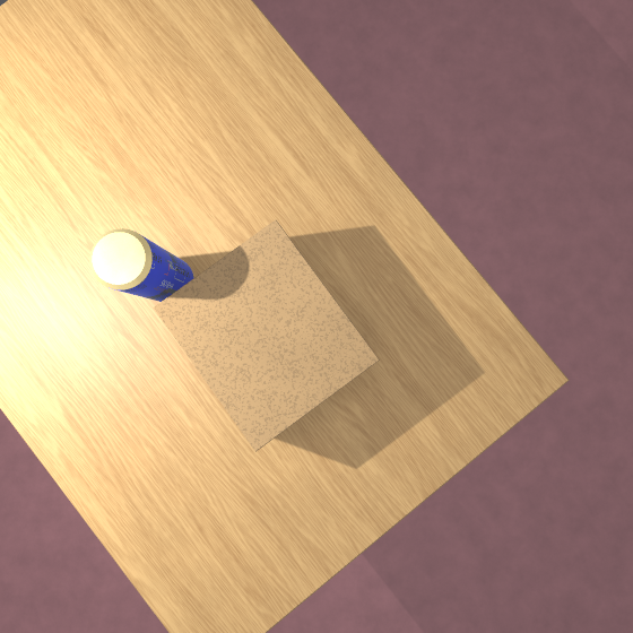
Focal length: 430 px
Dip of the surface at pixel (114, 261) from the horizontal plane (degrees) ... 0 degrees
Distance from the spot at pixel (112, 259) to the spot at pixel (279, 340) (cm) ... 16 centimetres
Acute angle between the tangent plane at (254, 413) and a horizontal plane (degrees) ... 0 degrees
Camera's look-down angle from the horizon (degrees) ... 87 degrees
